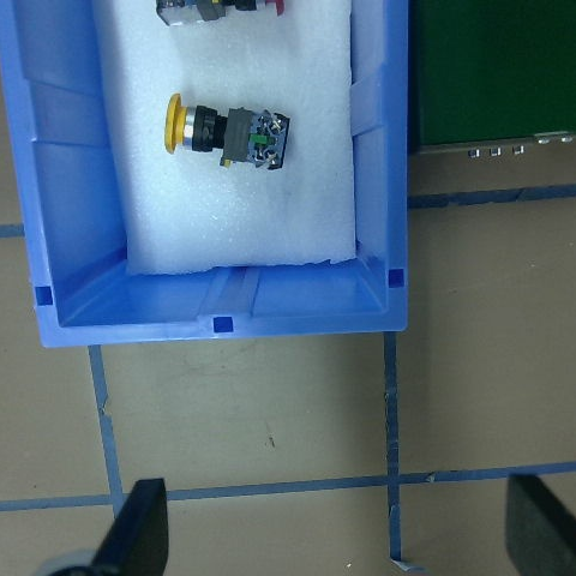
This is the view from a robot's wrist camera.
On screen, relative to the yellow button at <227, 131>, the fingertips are lower.
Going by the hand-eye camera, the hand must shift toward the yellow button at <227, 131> up.
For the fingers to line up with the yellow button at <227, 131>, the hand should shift 5 cm to the left.
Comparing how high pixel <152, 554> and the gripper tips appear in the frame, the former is lower.
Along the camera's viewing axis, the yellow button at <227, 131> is 36 cm out.
